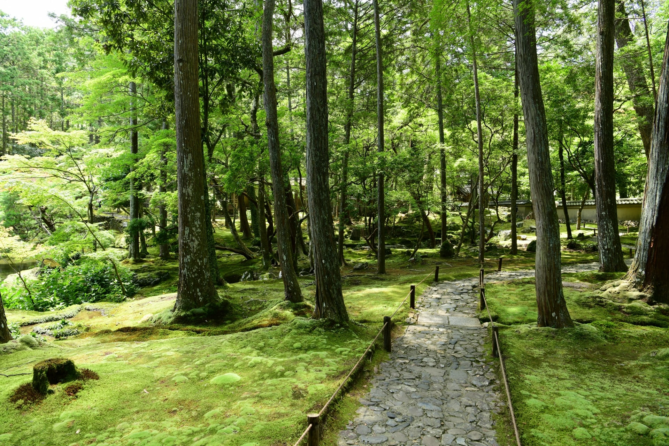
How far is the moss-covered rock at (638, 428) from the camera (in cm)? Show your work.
Edge pixels: (629, 423), (648, 433)
Real size ≈ 20.4 cm
Size in pixels = √((648 − 629)² + (433 − 423)²) = 21 px
Focal length ≈ 350 px
Distance from the camera = focal length × real size / size in pixels = 350 × 20.4 / 21 = 340.0 cm
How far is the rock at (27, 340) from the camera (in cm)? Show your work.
Edge pixels: (20, 336), (38, 346)
Real size ≈ 33.0 cm
Size in pixels = √((38 − 20)² + (346 − 336)²) = 21 px
Distance from the camera = focal length × real size / size in pixels = 350 × 33.0 / 21 = 550.0 cm
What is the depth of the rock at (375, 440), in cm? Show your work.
Edge pixels: (360, 439), (387, 439)
Real size ≈ 27.8 cm
Size in pixels = 387 − 360 = 27 px
Distance from the camera = focal length × real size / size in pixels = 350 × 27.8 / 27 = 360.4 cm
